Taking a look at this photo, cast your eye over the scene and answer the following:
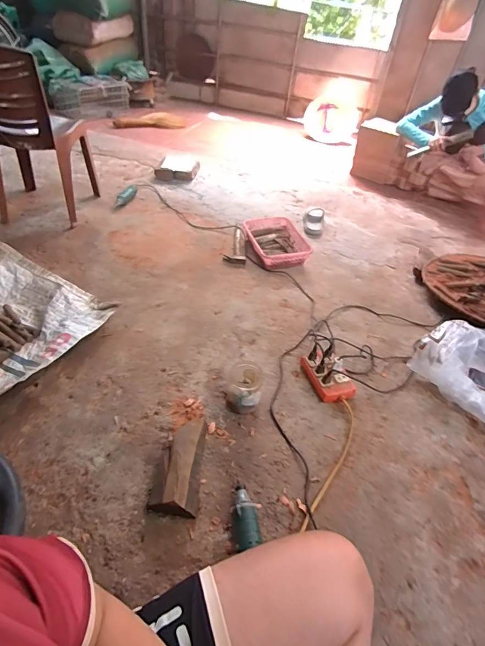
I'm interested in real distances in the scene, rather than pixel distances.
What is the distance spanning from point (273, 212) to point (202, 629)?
1694mm

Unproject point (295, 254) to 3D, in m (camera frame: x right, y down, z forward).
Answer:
(0.213, -0.277, 1.507)

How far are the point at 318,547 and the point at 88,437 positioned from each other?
0.60 meters

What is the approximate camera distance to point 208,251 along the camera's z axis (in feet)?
5.21

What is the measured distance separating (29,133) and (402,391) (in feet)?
5.27

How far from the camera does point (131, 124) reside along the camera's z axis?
2535 millimetres

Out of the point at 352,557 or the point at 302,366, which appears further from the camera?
the point at 302,366

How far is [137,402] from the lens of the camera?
0.99 meters

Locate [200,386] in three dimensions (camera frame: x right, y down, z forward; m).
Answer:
(-0.118, 0.181, 1.061)

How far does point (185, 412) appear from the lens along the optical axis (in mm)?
987

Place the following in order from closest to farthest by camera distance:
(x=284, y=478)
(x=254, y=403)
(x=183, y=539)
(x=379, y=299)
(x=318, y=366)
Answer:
(x=183, y=539) < (x=284, y=478) < (x=254, y=403) < (x=318, y=366) < (x=379, y=299)

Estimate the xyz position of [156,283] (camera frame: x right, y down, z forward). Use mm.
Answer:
(-322, -148, 1402)

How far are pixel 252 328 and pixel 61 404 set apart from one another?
0.61 meters

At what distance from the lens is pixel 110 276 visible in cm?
140.0

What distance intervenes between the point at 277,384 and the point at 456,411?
512 millimetres

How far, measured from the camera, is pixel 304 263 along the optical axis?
5.192 feet

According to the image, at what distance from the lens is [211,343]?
3.921 ft

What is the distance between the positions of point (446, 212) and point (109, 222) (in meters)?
1.75

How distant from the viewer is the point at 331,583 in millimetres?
509

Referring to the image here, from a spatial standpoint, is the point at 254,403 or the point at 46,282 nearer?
the point at 254,403

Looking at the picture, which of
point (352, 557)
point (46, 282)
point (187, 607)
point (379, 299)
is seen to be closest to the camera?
point (187, 607)

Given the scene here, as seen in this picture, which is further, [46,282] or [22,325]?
[46,282]

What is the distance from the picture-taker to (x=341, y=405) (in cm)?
104.3
